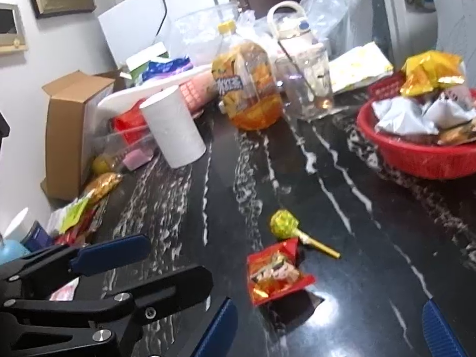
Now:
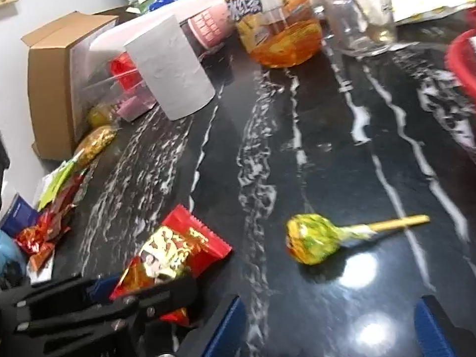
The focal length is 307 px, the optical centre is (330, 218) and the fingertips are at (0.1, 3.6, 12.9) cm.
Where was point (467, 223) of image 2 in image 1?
[372, 204]
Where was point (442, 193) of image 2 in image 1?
[358, 192]
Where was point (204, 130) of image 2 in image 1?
[204, 173]
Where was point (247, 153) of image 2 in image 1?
[240, 185]
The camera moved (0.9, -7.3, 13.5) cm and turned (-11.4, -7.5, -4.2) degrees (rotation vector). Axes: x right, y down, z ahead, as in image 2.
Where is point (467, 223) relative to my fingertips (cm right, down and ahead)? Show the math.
Same point in image 1: (372, 204)
Lens distortion: large, but it mostly cancels out here
Corrected for the turn = (372, 204) rotated by (11.4, 7.5, 4.2) degrees = (419, 145)
Parallax in y = 145 - 223 = -78 px
Pixels from centre = 145 - 218 = -73 px
Depth = (focal length * move down - pixels from centre * move ahead) / parallax = (307 * (-7.3) - (-73) * 13.5) / (-78) = (-2241.1 - (-985.5)) / (-78) = -1255.6 / (-78) = 16.1 cm
Right of the camera ≈ 7.7 cm
Down from the camera ≈ 0.3 cm
From the fingertips = (right, down, depth) - fingertips = (7.7, 0.3, 16.1) - (0.1, 3.6, 12.9) = (7.6, -3.3, 3.2) cm
Is that point where the fingertips would close? no
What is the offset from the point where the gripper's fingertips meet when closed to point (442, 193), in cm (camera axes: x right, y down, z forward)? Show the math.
Same point in image 1: (358, 192)
Lens distortion: small
Corrected for the turn = (358, 192) rotated by (11.4, 7.5, 4.2) degrees = (405, 131)
Parallax in y = 131 - 193 = -62 px
Pixels from centre = 131 - 218 = -87 px
Depth = (focal length * move down - pixels from centre * move ahead) / parallax = (307 * (-7.3) - (-87) * 13.5) / (-62) = (-2241.1 - (-1174.5)) / (-62) = -1066.6 / (-62) = 17.2 cm
Right of the camera ≈ 6.7 cm
Down from the camera ≈ -1.5 cm
From the fingertips = (right, down, depth) - fingertips = (6.7, -1.5, 17.2) - (0.1, 3.6, 12.9) = (6.6, -5.1, 4.3) cm
Is that point where the fingertips would close? no
